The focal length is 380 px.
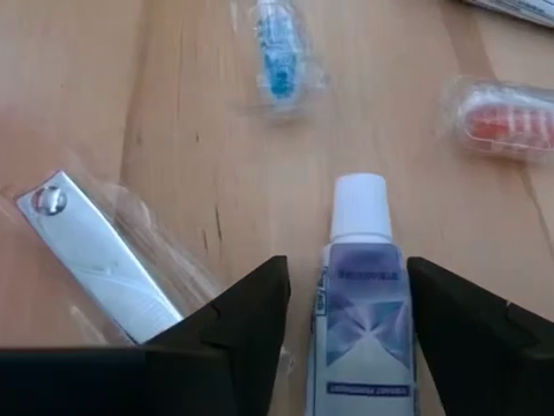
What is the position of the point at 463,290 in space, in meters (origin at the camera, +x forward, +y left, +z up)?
(0.076, -0.040, -0.018)

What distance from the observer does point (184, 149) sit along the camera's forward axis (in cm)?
12.7

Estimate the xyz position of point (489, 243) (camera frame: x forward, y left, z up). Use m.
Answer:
(0.113, -0.068, -0.011)

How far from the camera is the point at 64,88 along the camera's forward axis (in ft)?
0.45

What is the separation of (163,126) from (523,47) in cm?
14.5

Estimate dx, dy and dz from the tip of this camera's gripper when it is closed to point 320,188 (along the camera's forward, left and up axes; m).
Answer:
(0.013, 0.007, 0.026)

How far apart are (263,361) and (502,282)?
78 mm

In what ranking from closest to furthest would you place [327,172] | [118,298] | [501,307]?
[501,307] < [118,298] < [327,172]

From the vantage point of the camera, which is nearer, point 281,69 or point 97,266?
point 97,266

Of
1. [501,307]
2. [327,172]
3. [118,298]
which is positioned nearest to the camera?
[501,307]

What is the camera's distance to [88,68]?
0.14 m

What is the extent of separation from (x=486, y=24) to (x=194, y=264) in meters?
0.15

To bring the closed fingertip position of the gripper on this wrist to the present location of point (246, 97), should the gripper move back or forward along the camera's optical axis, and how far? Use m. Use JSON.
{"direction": "forward", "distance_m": 0.027}

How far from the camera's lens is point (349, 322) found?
8.5 centimetres

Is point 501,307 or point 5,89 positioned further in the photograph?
point 5,89

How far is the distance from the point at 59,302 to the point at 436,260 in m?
0.11

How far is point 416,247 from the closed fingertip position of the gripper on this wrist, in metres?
0.02

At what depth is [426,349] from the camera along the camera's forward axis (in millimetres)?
88

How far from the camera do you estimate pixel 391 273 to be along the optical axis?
0.293 feet

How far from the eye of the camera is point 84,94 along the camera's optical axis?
0.14m

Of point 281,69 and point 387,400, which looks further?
point 281,69

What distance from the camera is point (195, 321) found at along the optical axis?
0.07 m

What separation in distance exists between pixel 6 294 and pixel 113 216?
0.03 meters

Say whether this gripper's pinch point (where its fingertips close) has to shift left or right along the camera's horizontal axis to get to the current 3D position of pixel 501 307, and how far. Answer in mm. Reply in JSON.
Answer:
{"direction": "right", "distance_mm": 22}

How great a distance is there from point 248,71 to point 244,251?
68 millimetres

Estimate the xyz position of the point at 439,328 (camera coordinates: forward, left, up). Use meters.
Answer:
(0.080, -0.036, -0.027)

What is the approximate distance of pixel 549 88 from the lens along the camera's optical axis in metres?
0.14
